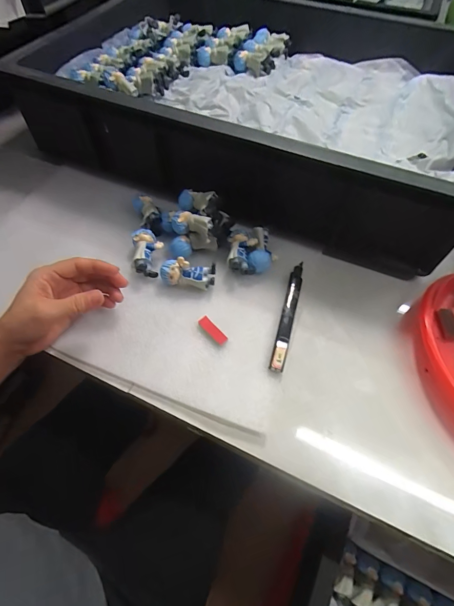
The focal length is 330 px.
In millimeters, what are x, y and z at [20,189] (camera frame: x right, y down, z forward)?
(-306, -167, 483)

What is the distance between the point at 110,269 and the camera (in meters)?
0.327

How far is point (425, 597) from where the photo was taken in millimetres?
384

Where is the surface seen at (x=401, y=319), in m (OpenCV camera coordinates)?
(0.197, 0.019, 0.367)

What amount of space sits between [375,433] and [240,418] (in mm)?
128

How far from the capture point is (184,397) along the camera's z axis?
0.315 meters

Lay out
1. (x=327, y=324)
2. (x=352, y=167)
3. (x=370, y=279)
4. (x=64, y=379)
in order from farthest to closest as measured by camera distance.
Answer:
(x=64, y=379) > (x=370, y=279) > (x=327, y=324) > (x=352, y=167)

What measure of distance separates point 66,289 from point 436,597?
1.798 ft

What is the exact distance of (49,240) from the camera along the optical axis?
0.418 m

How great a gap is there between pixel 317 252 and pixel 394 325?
0.125 m

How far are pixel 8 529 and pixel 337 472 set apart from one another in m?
0.298

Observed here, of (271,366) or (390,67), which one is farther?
(390,67)

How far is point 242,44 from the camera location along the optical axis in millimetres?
554

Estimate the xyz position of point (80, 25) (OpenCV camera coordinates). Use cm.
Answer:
(-23.1, -43.8, 51.5)

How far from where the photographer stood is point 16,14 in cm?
41.7

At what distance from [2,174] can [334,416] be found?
57.7cm

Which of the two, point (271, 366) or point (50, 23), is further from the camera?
point (50, 23)

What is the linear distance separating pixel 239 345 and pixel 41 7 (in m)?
0.523

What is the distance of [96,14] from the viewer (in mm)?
514

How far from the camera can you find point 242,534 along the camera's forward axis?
2.315 feet

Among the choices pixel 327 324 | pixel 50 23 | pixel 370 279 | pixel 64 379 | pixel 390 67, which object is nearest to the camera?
pixel 327 324

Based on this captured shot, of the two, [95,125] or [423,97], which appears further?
[423,97]

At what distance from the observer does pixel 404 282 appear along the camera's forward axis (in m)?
0.400
